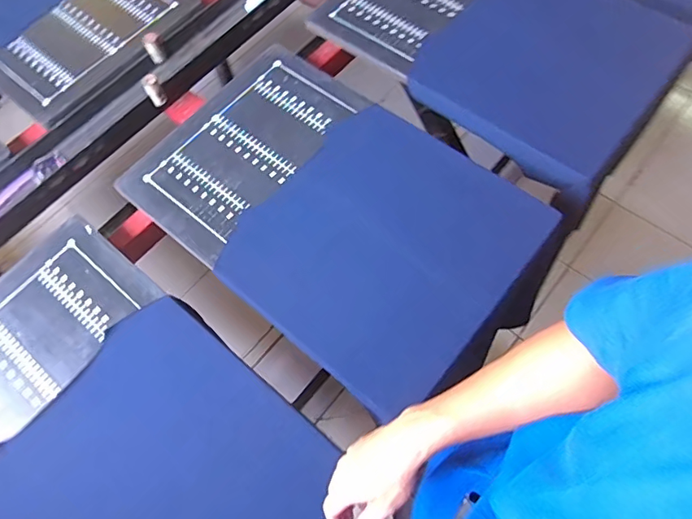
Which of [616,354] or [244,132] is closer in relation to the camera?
[616,354]

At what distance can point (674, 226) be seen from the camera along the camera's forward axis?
179.3 cm

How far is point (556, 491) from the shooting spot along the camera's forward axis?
0.313 metres

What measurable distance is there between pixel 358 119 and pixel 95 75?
0.525m

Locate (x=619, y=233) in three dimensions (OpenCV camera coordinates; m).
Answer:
(1.025, -0.097, 1.925)

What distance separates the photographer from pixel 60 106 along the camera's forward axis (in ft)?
2.999

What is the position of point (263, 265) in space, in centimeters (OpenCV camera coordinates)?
(-12.8, 0.9, 76.9)

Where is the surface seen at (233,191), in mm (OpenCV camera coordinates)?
(-186, -113, 821)

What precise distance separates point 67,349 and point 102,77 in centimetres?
53.8

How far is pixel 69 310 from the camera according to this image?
2.421 ft

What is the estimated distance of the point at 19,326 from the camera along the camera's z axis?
0.732m

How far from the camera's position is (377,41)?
96.3 centimetres

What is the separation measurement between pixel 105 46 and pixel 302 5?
0.499m

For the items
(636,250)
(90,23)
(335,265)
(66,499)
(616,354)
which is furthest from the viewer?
(636,250)

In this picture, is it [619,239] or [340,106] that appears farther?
[619,239]

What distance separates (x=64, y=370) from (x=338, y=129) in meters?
0.568

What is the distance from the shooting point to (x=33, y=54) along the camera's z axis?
982 millimetres

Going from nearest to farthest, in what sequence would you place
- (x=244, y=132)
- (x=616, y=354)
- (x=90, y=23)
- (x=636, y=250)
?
(x=616, y=354) → (x=244, y=132) → (x=90, y=23) → (x=636, y=250)

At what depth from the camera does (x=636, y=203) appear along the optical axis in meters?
1.821

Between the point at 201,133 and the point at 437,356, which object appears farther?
the point at 201,133

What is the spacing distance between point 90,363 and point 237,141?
1.408 ft

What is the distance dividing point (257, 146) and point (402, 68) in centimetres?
30.9

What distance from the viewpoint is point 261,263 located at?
77.0 centimetres
